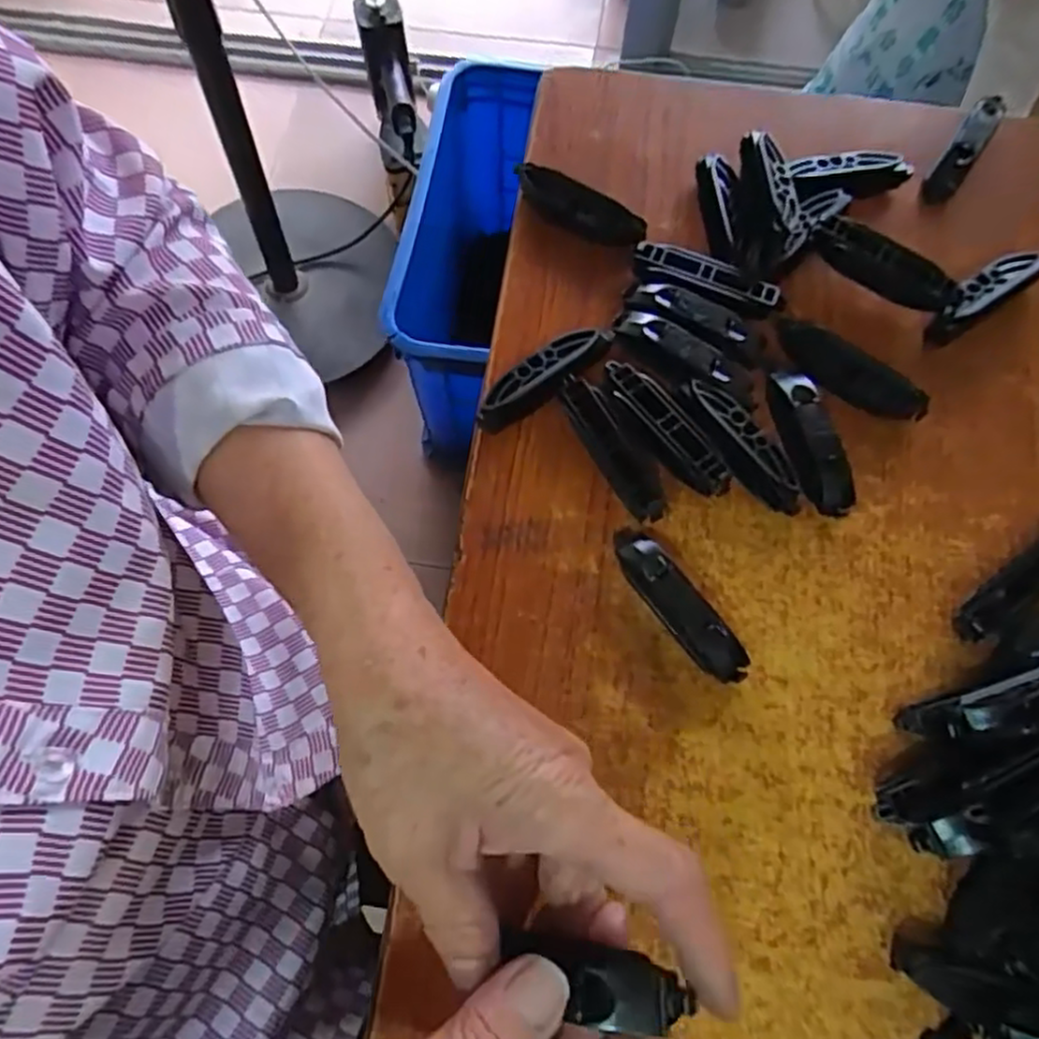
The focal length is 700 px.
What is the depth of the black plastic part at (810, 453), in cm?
34.1
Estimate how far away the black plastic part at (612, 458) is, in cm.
33.9
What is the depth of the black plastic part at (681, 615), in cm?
31.7
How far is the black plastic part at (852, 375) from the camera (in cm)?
35.2
